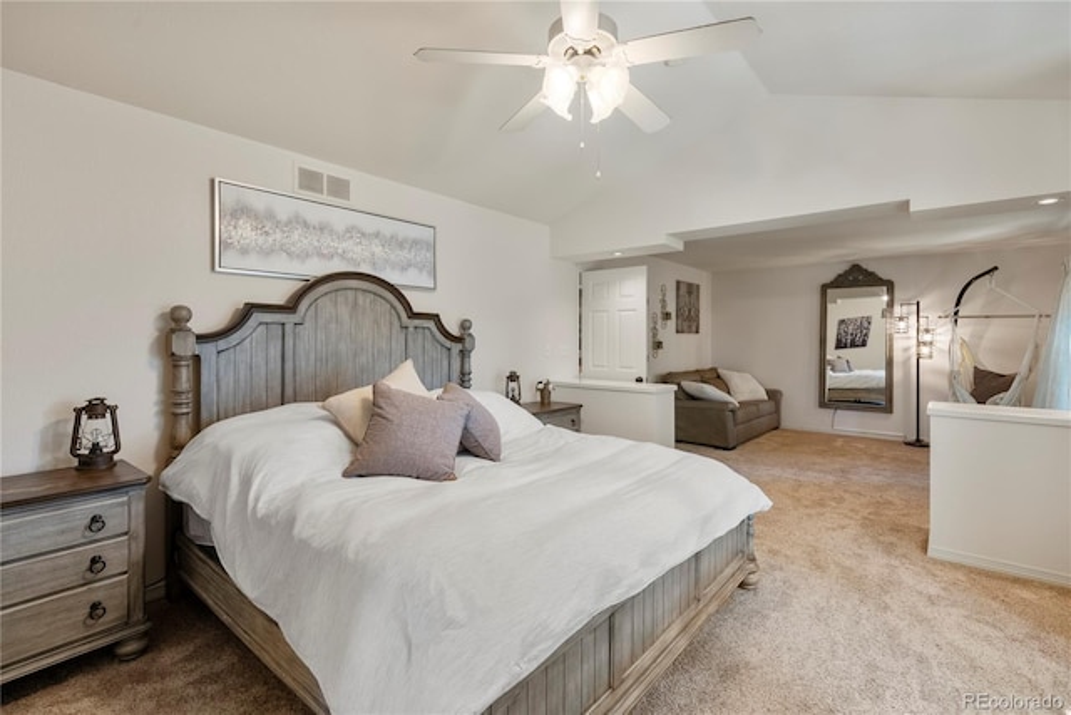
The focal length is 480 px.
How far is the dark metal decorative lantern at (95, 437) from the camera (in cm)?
200.2
